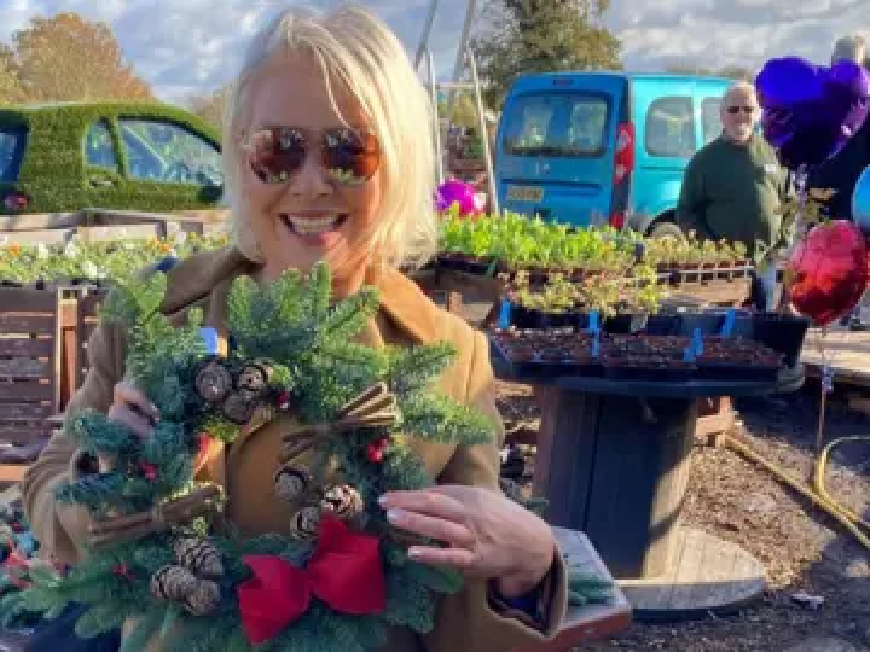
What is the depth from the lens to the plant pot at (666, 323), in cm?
443.8
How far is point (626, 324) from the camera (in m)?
4.469
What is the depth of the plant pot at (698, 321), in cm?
439.1
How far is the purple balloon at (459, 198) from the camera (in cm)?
773.0
